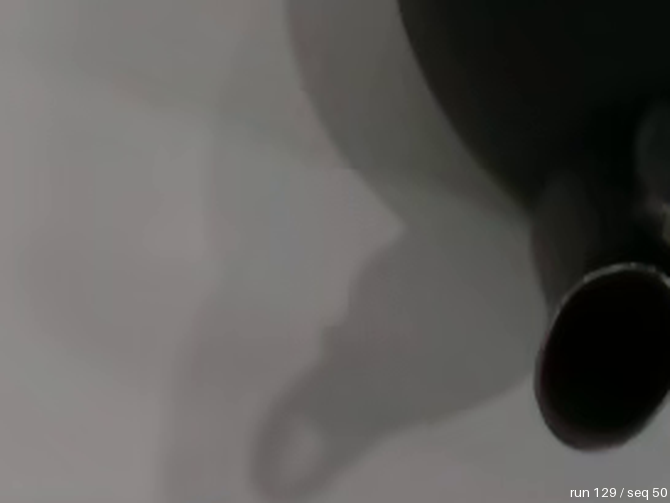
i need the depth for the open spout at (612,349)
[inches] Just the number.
6.2
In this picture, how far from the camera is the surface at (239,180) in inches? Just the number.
10.0
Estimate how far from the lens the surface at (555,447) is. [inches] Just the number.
9.4
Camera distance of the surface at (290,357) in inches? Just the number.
9.5
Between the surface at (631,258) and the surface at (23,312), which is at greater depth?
surface at (23,312)
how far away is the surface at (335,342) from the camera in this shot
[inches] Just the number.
9.6
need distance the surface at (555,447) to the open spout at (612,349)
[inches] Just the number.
3.3
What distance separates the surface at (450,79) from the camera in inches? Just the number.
8.4
